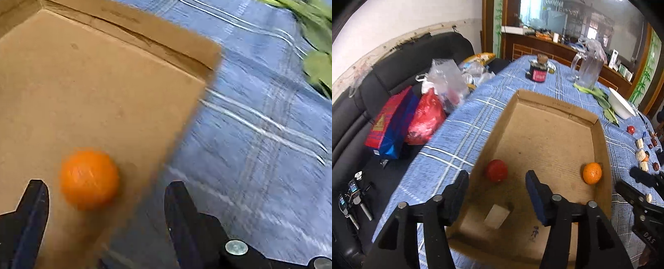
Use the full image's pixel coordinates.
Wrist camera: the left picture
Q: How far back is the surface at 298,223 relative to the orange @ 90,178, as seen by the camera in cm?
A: By about 3.9 cm.
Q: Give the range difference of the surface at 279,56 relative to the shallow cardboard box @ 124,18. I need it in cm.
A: 4.6 cm.
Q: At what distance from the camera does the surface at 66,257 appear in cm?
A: Approximately 16.4 cm.
